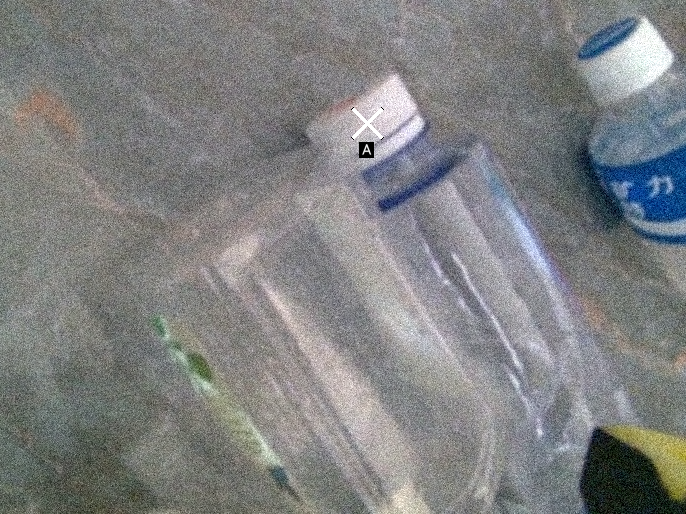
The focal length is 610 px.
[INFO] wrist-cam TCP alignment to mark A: right 2.3 cm, up 2.5 cm
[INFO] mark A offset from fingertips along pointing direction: 9.8 cm
